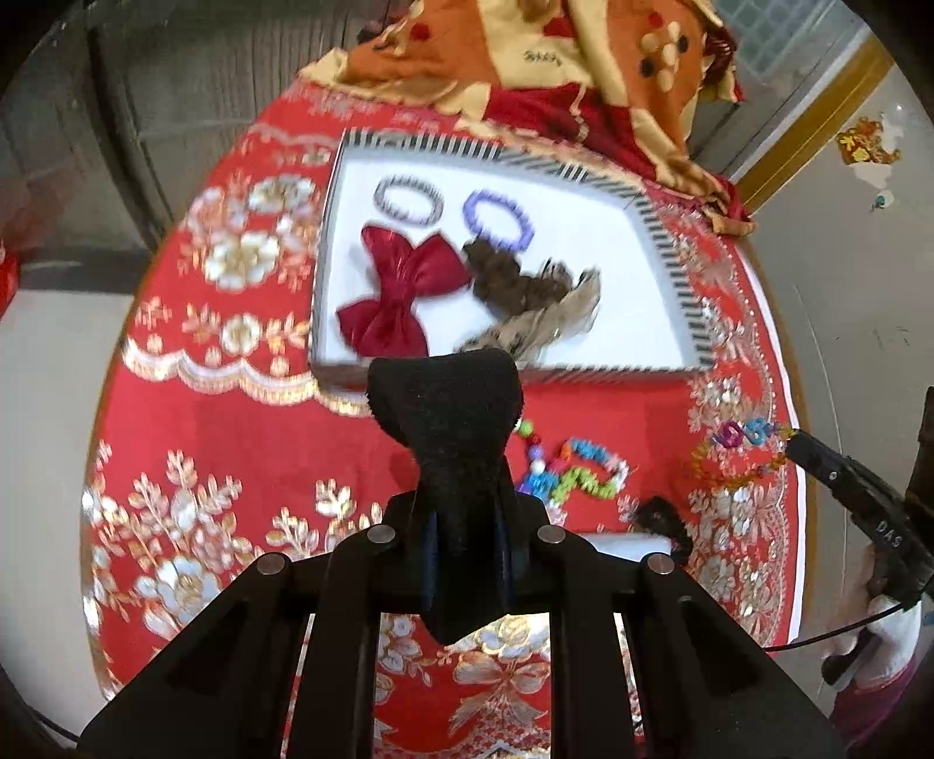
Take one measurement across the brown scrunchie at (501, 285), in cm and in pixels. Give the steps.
Actual size ≈ 6.7 cm
Edge pixels: (472, 269), (561, 298)
Size in the image = √((561 − 472)² + (298 − 269)²) = 94 px
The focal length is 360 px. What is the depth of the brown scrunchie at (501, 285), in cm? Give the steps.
Distance = focal length × actual size ÷ size in the image = 360 × 6.7 ÷ 94 = 25.7 cm
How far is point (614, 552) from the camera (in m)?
0.183
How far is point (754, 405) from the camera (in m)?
0.327
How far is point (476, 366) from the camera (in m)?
0.121
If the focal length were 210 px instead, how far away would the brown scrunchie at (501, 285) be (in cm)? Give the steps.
Distance = focal length × actual size ÷ size in the image = 210 × 6.7 ÷ 94 = 15.0 cm
